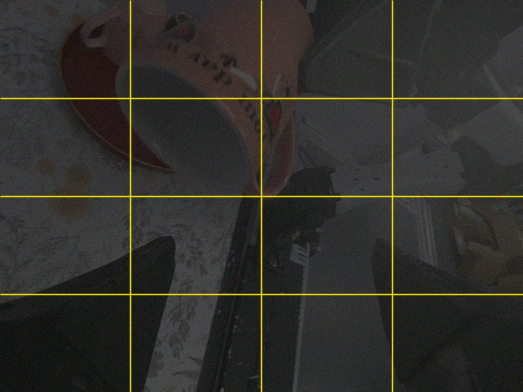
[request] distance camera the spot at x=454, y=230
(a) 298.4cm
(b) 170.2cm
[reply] a
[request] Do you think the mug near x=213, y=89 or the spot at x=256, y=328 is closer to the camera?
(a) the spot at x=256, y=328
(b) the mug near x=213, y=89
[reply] b
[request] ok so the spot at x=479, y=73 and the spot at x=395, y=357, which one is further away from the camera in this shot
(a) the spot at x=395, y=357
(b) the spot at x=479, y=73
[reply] b
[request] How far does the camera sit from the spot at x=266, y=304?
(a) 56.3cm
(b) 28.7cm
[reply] a
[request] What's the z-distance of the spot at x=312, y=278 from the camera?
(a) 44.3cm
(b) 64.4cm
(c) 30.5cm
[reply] b
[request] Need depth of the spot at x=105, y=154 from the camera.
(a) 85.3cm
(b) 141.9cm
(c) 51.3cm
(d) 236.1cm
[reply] c
